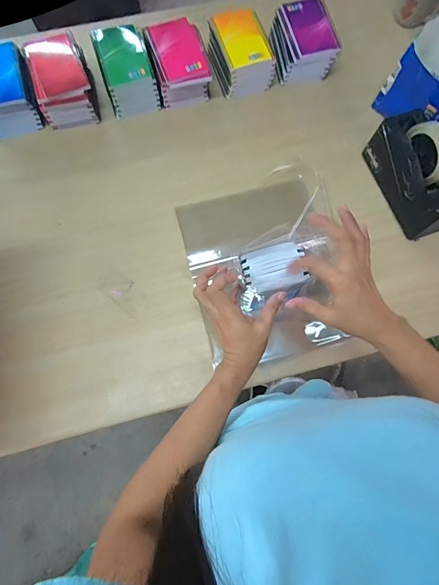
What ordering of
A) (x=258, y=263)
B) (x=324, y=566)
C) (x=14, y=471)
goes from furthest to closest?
(x=14, y=471) → (x=258, y=263) → (x=324, y=566)

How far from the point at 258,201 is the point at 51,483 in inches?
59.40

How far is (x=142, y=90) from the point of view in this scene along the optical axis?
639mm

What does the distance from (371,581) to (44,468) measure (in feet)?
5.534

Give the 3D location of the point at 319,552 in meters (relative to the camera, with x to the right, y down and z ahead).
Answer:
(0.047, 0.121, 0.153)

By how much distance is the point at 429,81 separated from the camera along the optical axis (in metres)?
0.568

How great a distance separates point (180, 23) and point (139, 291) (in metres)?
0.505

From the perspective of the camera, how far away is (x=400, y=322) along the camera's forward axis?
37.6 cm

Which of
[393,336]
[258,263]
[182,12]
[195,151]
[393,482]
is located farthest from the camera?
[182,12]

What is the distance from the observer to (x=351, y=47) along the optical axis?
0.729 meters

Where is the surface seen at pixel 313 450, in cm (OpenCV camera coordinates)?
(5.5, 9.3, 19.4)

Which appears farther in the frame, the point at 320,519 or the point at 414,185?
the point at 414,185

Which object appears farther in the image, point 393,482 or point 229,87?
point 229,87

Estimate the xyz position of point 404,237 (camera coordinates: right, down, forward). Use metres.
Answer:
(0.358, -0.106, 0.636)

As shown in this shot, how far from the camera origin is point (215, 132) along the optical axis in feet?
2.191

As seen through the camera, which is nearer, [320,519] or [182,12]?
[320,519]

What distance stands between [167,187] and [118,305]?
0.244 meters

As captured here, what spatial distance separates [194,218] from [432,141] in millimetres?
412

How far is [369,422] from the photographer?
0.208 meters

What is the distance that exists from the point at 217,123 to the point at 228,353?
19.28 inches

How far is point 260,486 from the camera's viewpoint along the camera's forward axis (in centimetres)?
17.8

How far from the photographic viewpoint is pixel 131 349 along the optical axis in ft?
1.877

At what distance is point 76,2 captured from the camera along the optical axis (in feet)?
5.848
